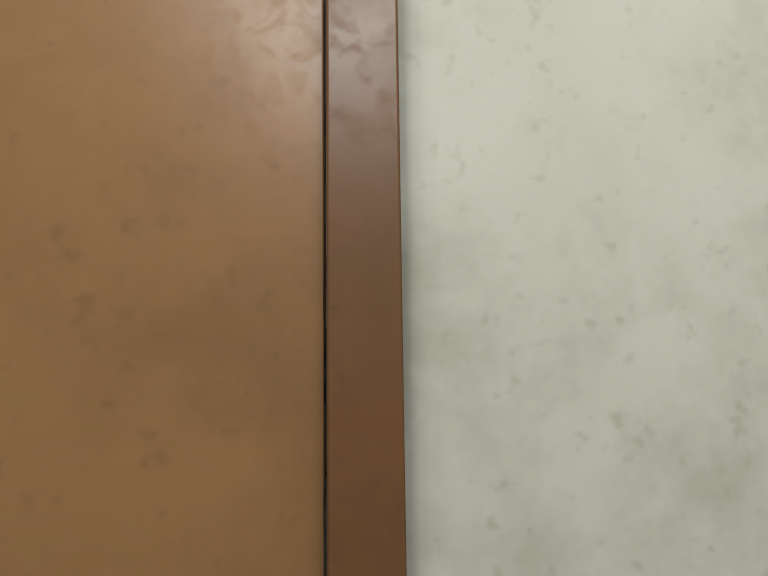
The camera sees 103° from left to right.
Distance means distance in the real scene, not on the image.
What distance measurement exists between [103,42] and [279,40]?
0.456 feet

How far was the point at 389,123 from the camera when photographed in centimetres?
24.9

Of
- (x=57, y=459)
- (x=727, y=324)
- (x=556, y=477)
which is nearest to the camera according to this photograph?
(x=57, y=459)

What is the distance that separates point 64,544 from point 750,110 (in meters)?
0.72

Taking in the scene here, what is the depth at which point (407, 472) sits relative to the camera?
26.3 centimetres

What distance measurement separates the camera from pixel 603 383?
0.925ft

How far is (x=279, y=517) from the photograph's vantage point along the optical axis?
9.30 inches

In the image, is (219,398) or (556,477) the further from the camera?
(556,477)

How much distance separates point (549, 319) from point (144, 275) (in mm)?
345

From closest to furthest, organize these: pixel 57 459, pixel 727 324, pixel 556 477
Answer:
pixel 57 459
pixel 556 477
pixel 727 324

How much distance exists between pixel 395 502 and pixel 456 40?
0.41 metres

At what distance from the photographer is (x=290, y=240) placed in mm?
249

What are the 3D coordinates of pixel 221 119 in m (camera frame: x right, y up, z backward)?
(-0.133, 0.138, -0.250)

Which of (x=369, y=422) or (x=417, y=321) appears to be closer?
(x=369, y=422)

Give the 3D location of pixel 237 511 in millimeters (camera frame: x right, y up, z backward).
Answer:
(-112, -171, -234)

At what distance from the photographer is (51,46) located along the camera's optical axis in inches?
9.56

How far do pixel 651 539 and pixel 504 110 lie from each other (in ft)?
1.37

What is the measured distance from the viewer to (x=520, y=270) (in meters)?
0.28

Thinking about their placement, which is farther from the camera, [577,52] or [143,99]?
[577,52]

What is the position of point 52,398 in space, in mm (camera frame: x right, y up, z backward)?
(-248, -83, -228)

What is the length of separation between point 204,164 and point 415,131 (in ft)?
0.60

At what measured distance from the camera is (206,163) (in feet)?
0.81

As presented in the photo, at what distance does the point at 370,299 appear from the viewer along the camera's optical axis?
9.42 inches
